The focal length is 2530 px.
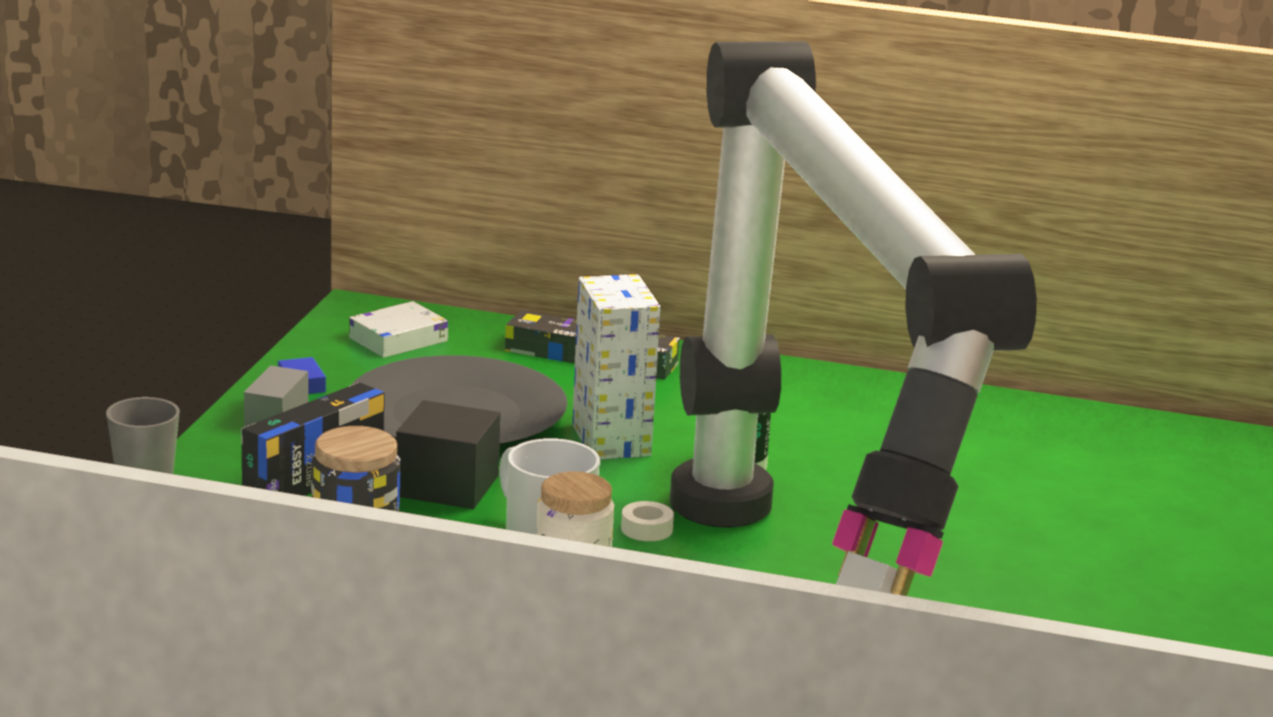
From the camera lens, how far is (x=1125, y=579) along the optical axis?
2566mm

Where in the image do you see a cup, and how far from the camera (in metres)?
(144, 433), 2.545 metres

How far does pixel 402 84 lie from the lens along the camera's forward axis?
3076 millimetres

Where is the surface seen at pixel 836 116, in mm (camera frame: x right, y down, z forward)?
(185, -224, 2351)

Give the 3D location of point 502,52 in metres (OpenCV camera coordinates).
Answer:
(-0.160, -0.366, 3.028)

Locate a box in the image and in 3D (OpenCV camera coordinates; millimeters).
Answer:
(398, 328), at (-282, -35, 3000)

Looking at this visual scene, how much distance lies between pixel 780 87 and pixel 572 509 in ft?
1.458

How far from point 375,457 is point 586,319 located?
347mm

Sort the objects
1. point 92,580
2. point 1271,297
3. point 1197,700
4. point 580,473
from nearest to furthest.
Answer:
point 1197,700 → point 92,580 → point 580,473 → point 1271,297

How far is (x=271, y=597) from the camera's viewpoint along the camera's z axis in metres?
2.141

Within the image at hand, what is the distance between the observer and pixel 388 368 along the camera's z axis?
2915mm

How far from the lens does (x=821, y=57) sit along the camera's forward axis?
293.0 cm

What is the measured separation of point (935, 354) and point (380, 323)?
1057 mm

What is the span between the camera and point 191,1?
5.449 m

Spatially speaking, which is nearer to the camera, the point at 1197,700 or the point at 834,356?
the point at 1197,700

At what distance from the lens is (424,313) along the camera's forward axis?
10.002ft

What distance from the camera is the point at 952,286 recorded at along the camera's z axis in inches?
82.83

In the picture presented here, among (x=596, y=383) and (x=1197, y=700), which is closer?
(x=1197, y=700)

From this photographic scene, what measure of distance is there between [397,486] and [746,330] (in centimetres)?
38.3
